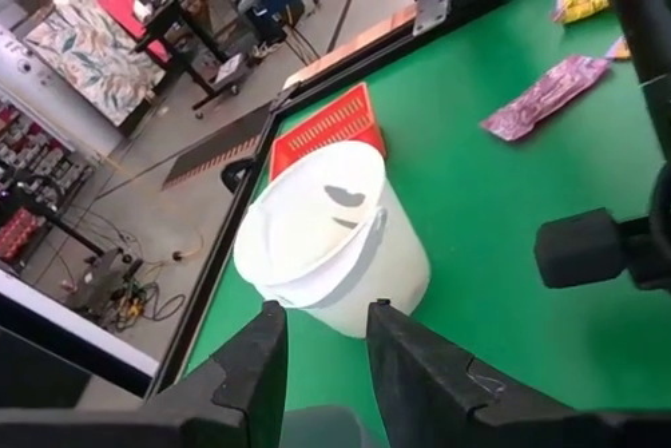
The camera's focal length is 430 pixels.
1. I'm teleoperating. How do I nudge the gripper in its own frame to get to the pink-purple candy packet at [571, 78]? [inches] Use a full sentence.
The displacement from the fingertips to the pink-purple candy packet at [571, 78] in the end-effector frame is 10.1 inches right, 2.6 inches up and 13.4 inches forward.
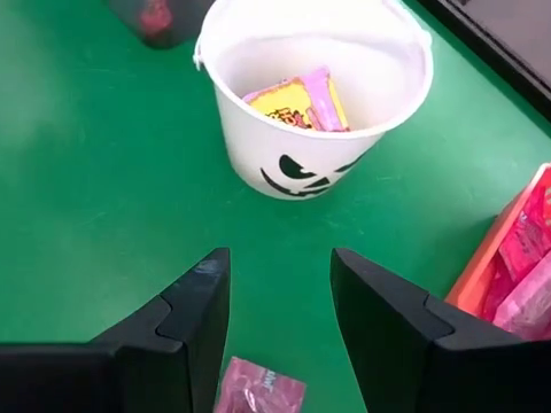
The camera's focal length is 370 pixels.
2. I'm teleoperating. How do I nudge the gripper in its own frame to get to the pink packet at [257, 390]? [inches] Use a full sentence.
The displacement from the fingertips to the pink packet at [257, 390] in the end-effector frame is 0.4 inches left, 5.9 inches down and 3.7 inches forward.
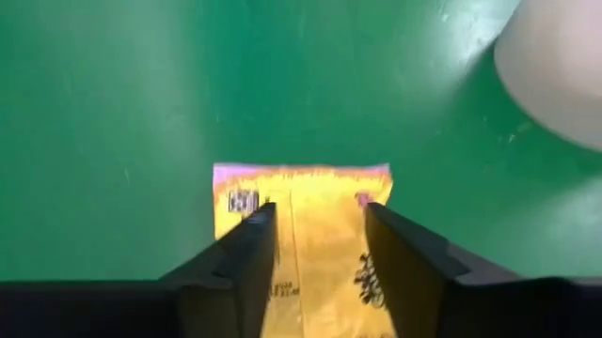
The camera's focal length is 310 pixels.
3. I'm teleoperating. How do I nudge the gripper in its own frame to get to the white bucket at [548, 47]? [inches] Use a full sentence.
The displacement from the fingertips to the white bucket in the end-effector frame is 4.5 inches right, 2.3 inches up and 2.7 inches forward.
